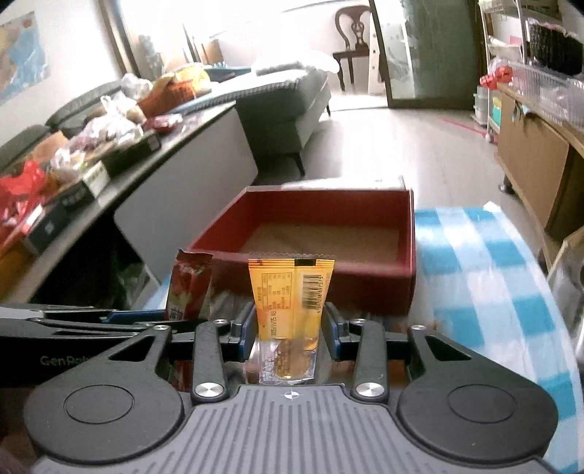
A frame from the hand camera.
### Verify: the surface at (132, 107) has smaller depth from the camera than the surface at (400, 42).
Yes.

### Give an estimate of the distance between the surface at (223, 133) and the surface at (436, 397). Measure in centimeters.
85.7

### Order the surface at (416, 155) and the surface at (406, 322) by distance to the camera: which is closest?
surface at (406, 322)

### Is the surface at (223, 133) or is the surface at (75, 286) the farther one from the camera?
surface at (223, 133)

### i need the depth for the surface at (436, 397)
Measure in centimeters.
4.9

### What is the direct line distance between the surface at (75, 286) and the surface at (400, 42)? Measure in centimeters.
206.1

